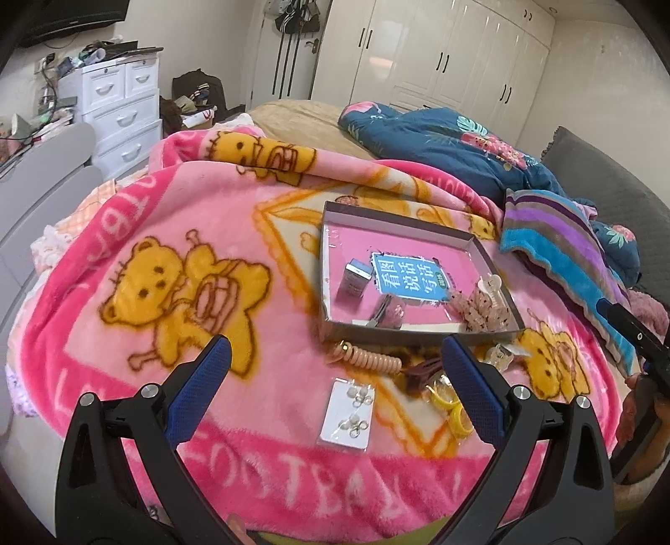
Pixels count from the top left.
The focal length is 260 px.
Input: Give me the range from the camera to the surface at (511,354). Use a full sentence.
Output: From the lens, the surface at (511,354) is about 27.1 cm away.
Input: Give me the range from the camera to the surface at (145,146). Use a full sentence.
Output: From the lens, the surface at (145,146) is about 101.3 cm away.
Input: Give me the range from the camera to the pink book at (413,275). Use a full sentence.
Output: From the lens, the pink book at (413,275) is about 37.8 cm away.
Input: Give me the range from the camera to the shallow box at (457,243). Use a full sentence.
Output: From the lens, the shallow box at (457,243) is about 47.2 cm away.
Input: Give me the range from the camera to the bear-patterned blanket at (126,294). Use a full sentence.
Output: From the lens, the bear-patterned blanket at (126,294) is about 23.4 cm away.
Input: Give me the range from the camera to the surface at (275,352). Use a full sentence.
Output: From the lens, the surface at (275,352) is about 24.7 cm away.
